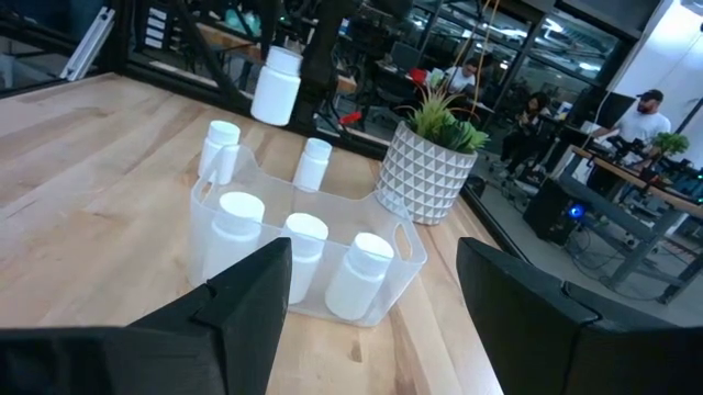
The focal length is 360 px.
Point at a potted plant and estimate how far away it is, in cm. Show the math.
Location: (431, 157)
Edge pixels: (394, 136), (467, 175)
Span in pixels = √((467 - 394)² + (175 - 136)²) = 83 px
Physical span ≈ 12.3 cm
Distance = focal length × physical span / span in pixels = 360 × 12.3 / 83 = 53.3 cm
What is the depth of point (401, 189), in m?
0.544
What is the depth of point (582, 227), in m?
3.283
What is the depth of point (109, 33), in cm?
62.1
